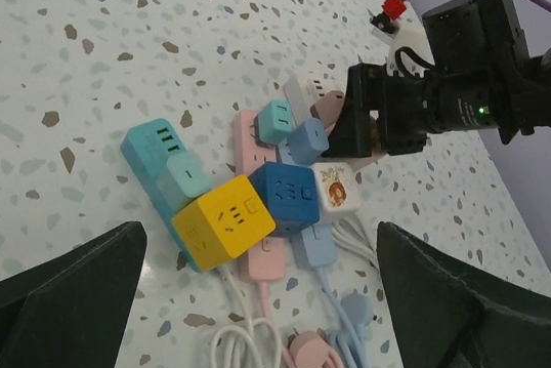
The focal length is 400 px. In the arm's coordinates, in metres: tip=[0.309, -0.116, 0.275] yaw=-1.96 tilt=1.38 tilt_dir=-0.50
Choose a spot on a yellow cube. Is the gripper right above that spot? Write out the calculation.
Yellow cube: at (227, 219)
Going straight down, the gripper lands at: (124, 317)
Error right in the picture ~ 0.056 m
Error up in the picture ~ 0.072 m
Picture right, in the arm's axes = (cos(yaw), sin(yaw)) = (cos(-1.96), sin(-1.96)) = (-0.379, -0.925)
Picture up, in the arm's axes = (-sin(yaw), cos(yaw)) = (0.925, -0.379)
Move = error right * picture right + error up * picture up = 0.056 * (-0.379, -0.925) + 0.072 * (0.925, -0.379) = (0.045, -0.079) m
New position = tip + move = (0.309, -0.116) + (0.045, -0.079) = (0.354, -0.195) m
Length of the move = sqrt(0.045**2 + (-0.079)**2) = 0.091 m
Lined up (within 0.02 m)? 0.091 >= 0.02, so no
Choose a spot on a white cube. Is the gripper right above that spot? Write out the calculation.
White cube: at (339, 197)
Going straight down, the gripper lands at: (124, 317)
Error right in the picture ~ 0.182 m
Error up in the picture ~ 0.122 m
Picture right, in the arm's axes = (cos(yaw), sin(yaw)) = (cos(-1.96), sin(-1.96)) = (-0.379, -0.925)
Picture up, in the arm's axes = (-sin(yaw), cos(yaw)) = (0.925, -0.379)
Move = error right * picture right + error up * picture up = 0.182 * (-0.379, -0.925) + 0.122 * (0.925, -0.379) = (0.044, -0.215) m
New position = tip + move = (0.309, -0.116) + (0.044, -0.215) = (0.353, -0.331) m
Length of the move = sqrt(0.044**2 + (-0.215)**2) = 0.219 m
Lined up (within 0.02 m)? 0.219 >= 0.02, so no
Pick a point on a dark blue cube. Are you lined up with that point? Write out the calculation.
Dark blue cube: at (285, 187)
Going straight down, the gripper lands at: (124, 317)
Error right in the picture ~ 0.116 m
Error up in the picture ~ 0.119 m
Picture right, in the arm's axes = (cos(yaw), sin(yaw)) = (cos(-1.96), sin(-1.96)) = (-0.379, -0.925)
Picture up, in the arm's axes = (-sin(yaw), cos(yaw)) = (0.925, -0.379)
Move = error right * picture right + error up * picture up = 0.116 * (-0.379, -0.925) + 0.119 * (0.925, -0.379) = (0.066, -0.152) m
New position = tip + move = (0.309, -0.116) + (0.066, -0.152) = (0.375, -0.268) m
Length of the move = sqrt(0.066**2 + (-0.152)**2) = 0.166 m
Lined up (within 0.02 m)? 0.166 >= 0.02, so no
